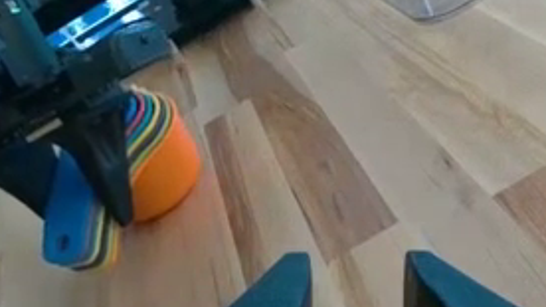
need distance the surface at <297, 242> to the surface at <434, 147>
Report lengths in m. Roughly is fine. Tell me briefly. It's about 0.09 meters.
how far away is the surface at <91, 300> from the surface at <283, 296>
Report lengths in m. Roughly is fine. Tell me briefly. Around 0.36 meters, point to point.
Could you work out the distance between the surface at <426, 36> and the surface at <418, 212> (m)? Roughly is fine. Tell me briefly. About 0.19 meters.
